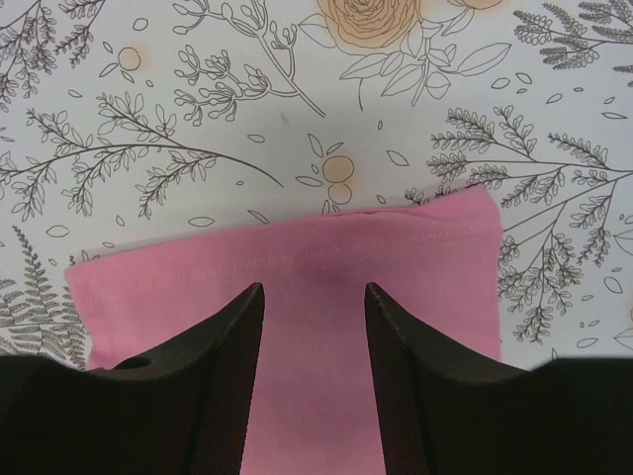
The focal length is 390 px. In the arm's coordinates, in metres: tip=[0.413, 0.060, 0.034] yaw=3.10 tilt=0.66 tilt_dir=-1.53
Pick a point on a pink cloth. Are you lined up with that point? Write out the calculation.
Pink cloth: at (429, 254)
Going straight down, the gripper lands at: (316, 276)
Offset right in the picture ≈ 0.048 m
Offset up in the picture ≈ 0.011 m
Picture right, in the arm's axes = (cos(yaw), sin(yaw)) = (cos(3.10), sin(3.10)) = (-0.999, 0.042)
Picture up, in the arm's axes = (-sin(yaw), cos(yaw)) = (-0.042, -0.999)
Move = offset right × picture right + offset up × picture up = 0.048 × (-0.999, 0.042) + 0.011 × (-0.042, -0.999) = (-0.048, -0.009) m
Goal = tip + move = (0.413, 0.060) + (-0.048, -0.009) = (0.365, 0.051) m
Distance to move = √((-0.048)² + (-0.009)²) = 0.049 m
Lined up (within 0.02 m)? 0.049 ≥ 0.02, so no
